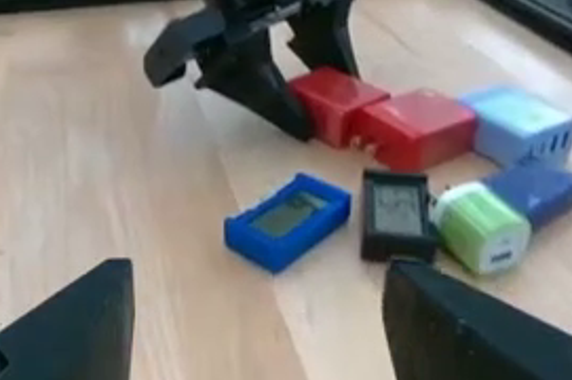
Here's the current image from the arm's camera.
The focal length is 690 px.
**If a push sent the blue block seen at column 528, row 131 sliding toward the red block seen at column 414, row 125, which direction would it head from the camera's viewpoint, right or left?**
left

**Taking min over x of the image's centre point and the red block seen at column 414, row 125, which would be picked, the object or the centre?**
the centre

